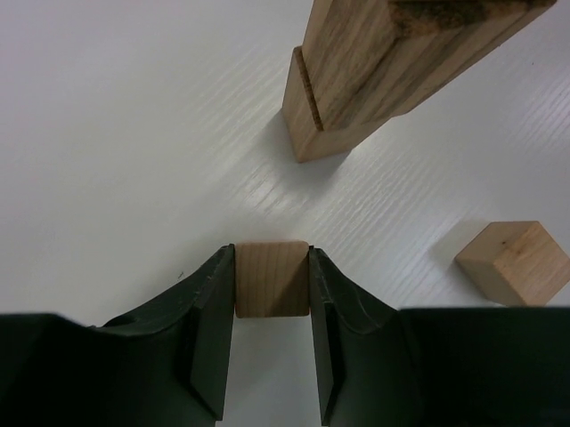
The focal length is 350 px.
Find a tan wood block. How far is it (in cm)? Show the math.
Pixel: (272, 269)
Edge pixels: (272, 242), (272, 316)
Size in pixels = 316 - 242 = 74 px
Physical size ≈ 2.9 cm
Depth = focal length × physical size / size in pixels = 350 × 2.9 / 74 = 13.7 cm
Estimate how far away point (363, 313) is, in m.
0.078
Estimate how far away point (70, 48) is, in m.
0.163
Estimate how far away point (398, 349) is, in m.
0.041
